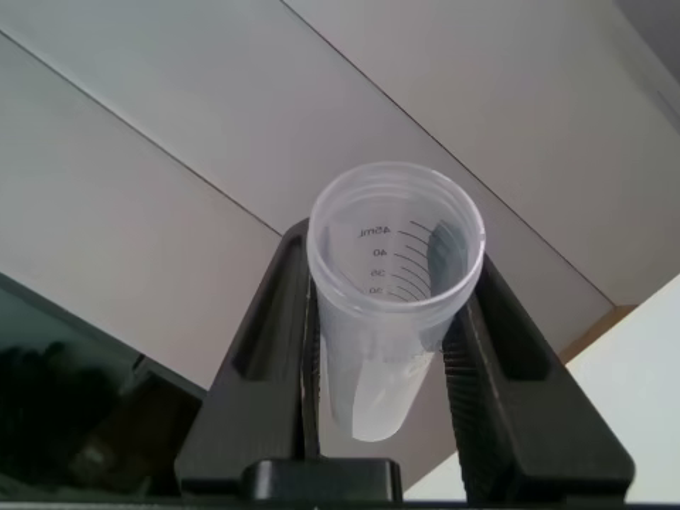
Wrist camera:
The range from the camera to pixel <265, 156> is 1024mm.
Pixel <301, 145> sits 1027mm from the camera.
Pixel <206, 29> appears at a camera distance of 957mm.
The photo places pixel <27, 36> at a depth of 902mm.
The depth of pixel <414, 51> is 875mm.
